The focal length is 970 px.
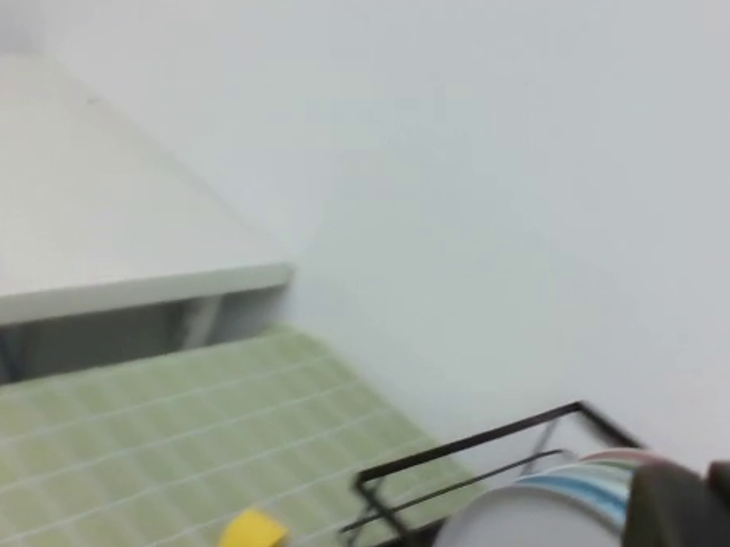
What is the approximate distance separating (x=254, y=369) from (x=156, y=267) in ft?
0.508

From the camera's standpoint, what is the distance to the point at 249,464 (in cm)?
82.7

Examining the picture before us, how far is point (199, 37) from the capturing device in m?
1.185

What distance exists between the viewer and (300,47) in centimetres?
106.8

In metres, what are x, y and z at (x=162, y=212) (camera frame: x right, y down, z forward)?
(-0.234, -0.071, 1.116)

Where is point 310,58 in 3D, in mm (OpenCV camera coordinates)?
(-60, -235, 1059)

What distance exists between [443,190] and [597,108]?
0.183 metres

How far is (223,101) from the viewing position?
1172 millimetres

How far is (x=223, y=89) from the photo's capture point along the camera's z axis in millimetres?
1169

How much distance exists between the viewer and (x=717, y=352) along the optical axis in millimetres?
786

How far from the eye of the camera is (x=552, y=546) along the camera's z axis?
2.191 ft

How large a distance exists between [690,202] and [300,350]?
16.38 inches

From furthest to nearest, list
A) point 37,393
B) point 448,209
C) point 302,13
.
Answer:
point 302,13, point 448,209, point 37,393

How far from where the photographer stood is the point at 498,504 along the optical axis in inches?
26.90

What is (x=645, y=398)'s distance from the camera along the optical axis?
834mm

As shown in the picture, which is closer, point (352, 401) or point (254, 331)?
point (352, 401)

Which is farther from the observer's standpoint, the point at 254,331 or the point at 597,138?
the point at 254,331

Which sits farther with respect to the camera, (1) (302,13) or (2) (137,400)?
(1) (302,13)

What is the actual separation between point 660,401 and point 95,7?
92.2 centimetres

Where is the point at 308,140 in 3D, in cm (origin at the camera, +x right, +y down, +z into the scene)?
(-6.3, -14.9, 108.1)

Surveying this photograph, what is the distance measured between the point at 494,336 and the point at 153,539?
38.1 cm

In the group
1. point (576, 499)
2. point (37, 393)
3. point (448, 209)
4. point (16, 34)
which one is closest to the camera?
point (576, 499)

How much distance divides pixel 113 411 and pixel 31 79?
68.5 centimetres
